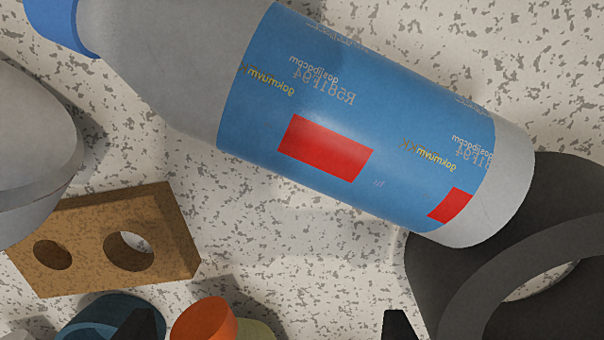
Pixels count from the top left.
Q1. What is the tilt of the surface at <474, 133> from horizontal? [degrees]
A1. 43°

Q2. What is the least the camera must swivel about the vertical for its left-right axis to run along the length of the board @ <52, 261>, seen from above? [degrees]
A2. 11°

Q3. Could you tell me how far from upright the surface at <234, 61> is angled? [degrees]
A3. 70°

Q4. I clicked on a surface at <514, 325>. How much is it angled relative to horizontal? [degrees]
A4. 90°

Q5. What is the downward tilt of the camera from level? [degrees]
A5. 65°

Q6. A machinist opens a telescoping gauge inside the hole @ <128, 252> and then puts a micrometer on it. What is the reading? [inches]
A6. 1 in

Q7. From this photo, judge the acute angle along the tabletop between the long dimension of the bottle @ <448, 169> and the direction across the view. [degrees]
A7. 25°

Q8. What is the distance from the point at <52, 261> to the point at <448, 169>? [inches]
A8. 8 in

